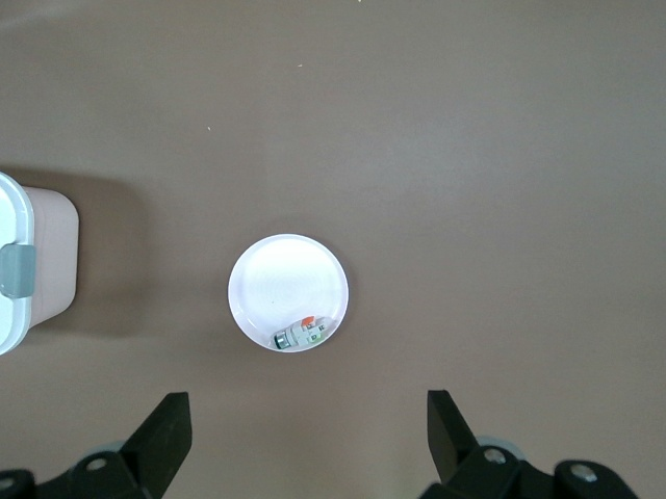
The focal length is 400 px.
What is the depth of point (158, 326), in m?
0.65
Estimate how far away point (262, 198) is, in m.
0.62
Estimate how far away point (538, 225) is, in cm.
62.0
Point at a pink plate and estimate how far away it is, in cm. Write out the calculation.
Position in the image: (282, 274)
Edges: (261, 240), (315, 347)
Span in the image = √((315 - 261)² + (347 - 240)²) = 120 px
True span ≈ 18.4 cm
Distance = focal length × true span / span in the image = 400 × 18.4 / 120 = 61.3 cm
